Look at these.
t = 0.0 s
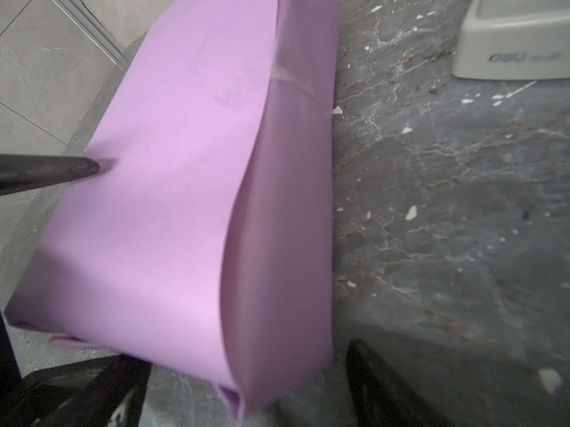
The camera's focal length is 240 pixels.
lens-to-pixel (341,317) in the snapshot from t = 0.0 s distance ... 11.1cm
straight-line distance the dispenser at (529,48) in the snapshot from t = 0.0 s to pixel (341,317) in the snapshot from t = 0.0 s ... 12.8cm
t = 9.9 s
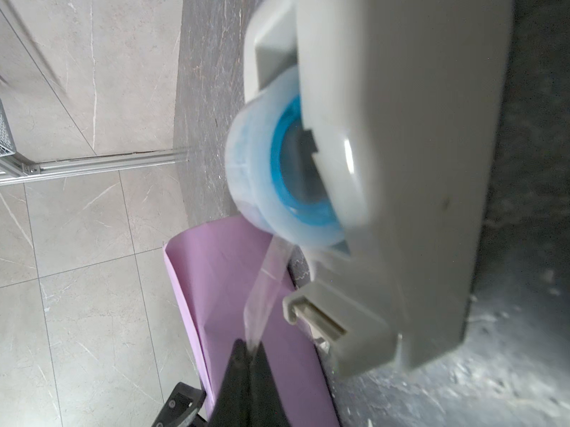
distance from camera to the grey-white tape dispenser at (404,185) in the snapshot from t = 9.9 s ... 6.2cm
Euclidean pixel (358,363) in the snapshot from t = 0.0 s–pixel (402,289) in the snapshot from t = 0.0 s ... 3.5cm
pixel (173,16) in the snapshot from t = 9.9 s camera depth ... 34.9cm
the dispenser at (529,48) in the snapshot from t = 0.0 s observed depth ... 11.3cm
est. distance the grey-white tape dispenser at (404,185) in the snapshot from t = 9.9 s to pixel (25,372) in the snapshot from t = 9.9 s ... 94.3cm
